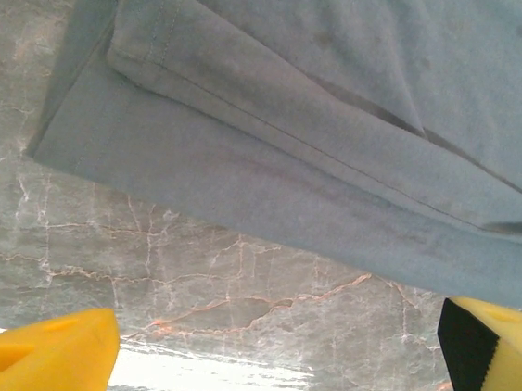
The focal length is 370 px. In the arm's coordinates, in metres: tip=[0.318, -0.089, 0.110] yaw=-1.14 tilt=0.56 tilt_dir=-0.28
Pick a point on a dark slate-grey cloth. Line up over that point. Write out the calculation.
Dark slate-grey cloth: pixel (364, 112)
Going straight down, the gripper lands at: (206, 245)
Error right in the image ≈ 0.094 m
Error up in the image ≈ 0.070 m
Image right, in the arm's axes = (cos(yaw), sin(yaw)) = (cos(-1.14), sin(-1.14)) = (0.418, -0.909)
Image up, in the arm's axes = (-sin(yaw), cos(yaw)) = (0.909, 0.418)
Move = error right · image right + error up · image up = 0.094 · (0.418, -0.909) + 0.070 · (0.909, 0.418) = (0.103, -0.056) m
Target = tip + move = (0.318, -0.089) + (0.103, -0.056) = (0.421, -0.145) m
Length of the move = √(0.103² + (-0.056)²) = 0.117 m
Lined up to begin with (within 0.02 m)? 0.117 ≥ 0.02, so no
